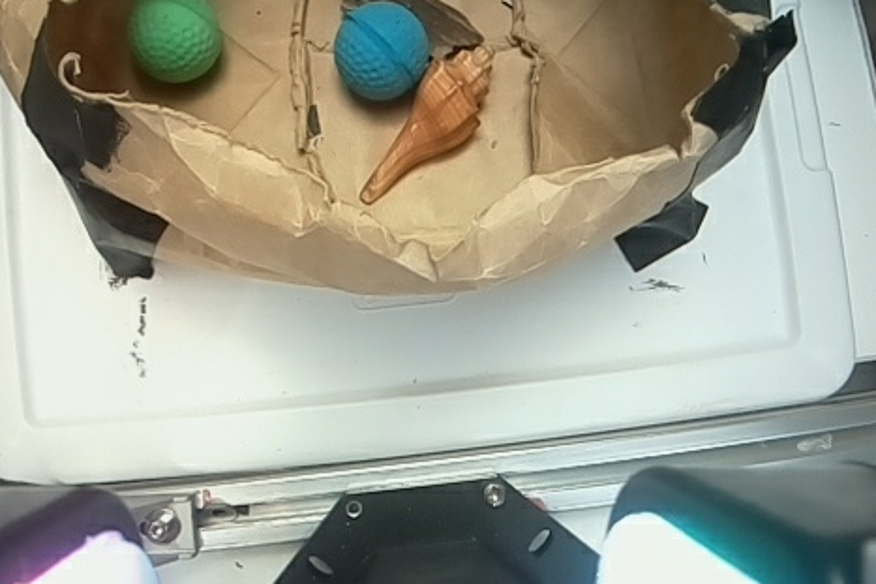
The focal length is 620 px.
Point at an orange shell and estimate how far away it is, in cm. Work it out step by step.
Pixel: (434, 124)
Edges: (408, 115), (461, 144)
Apparent size = sqrt((461 - 408)^2 + (144 - 115)^2) = 60 px
Actual size: about 2.7 cm
Distance = focal length * actual size / apparent size = 620 * 2.7 / 60 = 27.9 cm
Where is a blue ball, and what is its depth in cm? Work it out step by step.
Pixel: (383, 53)
Edges: (382, 0), (382, 102)
Apparent size = 102 - 0 = 102 px
Actual size: about 4.1 cm
Distance = focal length * actual size / apparent size = 620 * 4.1 / 102 = 24.9 cm
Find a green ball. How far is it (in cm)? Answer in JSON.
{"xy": [175, 32], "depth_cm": 25.3}
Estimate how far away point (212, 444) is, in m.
0.279
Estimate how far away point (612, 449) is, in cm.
27.6
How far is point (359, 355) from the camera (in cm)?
28.0
